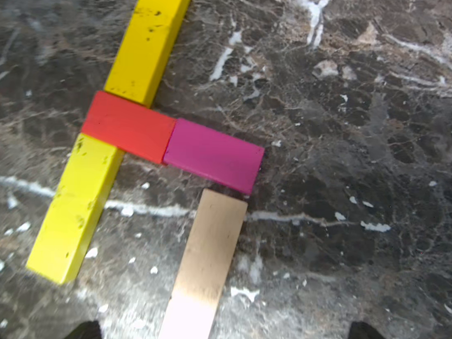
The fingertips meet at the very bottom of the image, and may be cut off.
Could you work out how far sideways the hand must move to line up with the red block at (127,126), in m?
Roughly 0.064 metres left for the red block at (127,126).
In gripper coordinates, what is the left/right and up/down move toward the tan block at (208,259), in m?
To center the tan block at (208,259) on the tool axis, the gripper moves 0.009 metres left and 0.031 metres down.
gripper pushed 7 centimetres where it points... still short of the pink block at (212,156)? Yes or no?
Yes
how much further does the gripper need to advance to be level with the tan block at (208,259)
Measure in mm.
About 68 millimetres along the axis.
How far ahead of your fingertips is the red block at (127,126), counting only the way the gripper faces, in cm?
Close to 11.5 centimetres.
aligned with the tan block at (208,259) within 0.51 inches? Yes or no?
No
